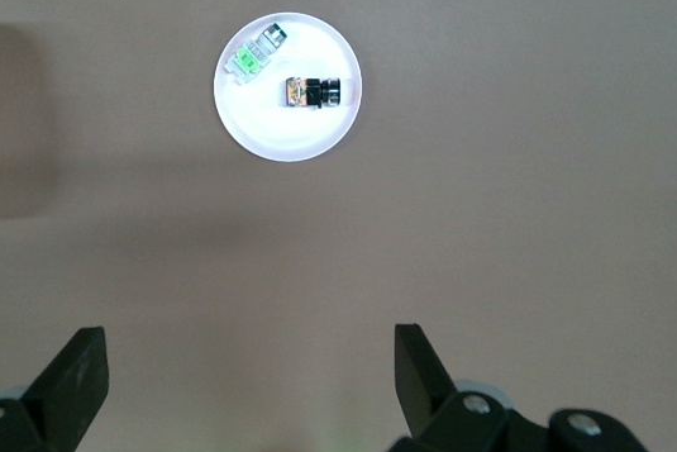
Teleop here, how wide is the pink plate so I can set the jaws? (in millimeters) Tell me briefly.
In reality, the pink plate is 187 mm wide.
What's the z-distance of the orange switch from the camera? (in millimeters) Tell me briefly.
The orange switch is at a depth of 612 mm.
